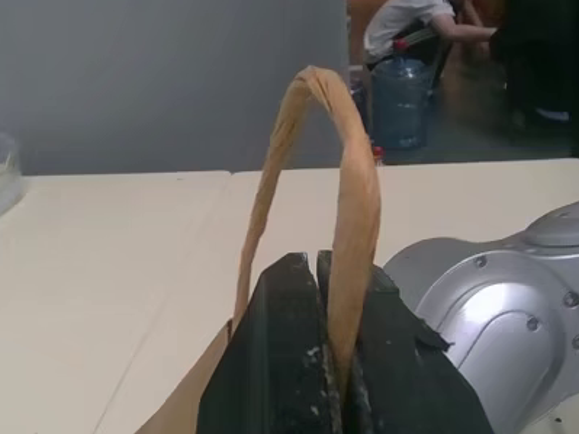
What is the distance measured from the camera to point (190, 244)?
54.0 centimetres

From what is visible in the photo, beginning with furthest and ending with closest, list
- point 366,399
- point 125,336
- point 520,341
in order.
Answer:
point 125,336 > point 520,341 > point 366,399

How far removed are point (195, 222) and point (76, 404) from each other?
23.9 centimetres

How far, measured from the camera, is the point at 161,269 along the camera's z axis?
0.509 metres

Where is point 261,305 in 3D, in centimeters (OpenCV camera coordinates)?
(-0.4, 1.1, 7.4)

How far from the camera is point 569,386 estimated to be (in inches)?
7.18

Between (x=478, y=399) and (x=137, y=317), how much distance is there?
0.416m

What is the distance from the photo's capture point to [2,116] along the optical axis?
2.545ft

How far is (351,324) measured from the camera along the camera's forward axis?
0.229 feet

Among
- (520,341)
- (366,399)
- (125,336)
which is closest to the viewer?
(366,399)

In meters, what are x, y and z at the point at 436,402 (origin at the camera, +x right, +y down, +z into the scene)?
(0.016, 0.020, 0.063)

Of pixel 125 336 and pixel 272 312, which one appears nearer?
pixel 272 312

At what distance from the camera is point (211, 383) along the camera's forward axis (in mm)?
67

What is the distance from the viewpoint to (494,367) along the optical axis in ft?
0.559

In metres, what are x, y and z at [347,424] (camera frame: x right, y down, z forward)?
(0.006, 0.023, 0.064)

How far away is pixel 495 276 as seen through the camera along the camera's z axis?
0.573ft

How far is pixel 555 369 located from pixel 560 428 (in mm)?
152

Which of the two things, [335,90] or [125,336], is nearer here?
[335,90]

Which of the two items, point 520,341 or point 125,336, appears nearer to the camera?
point 520,341

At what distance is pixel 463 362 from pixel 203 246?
38.8 cm

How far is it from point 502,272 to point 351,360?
123 millimetres

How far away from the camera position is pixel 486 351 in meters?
0.171
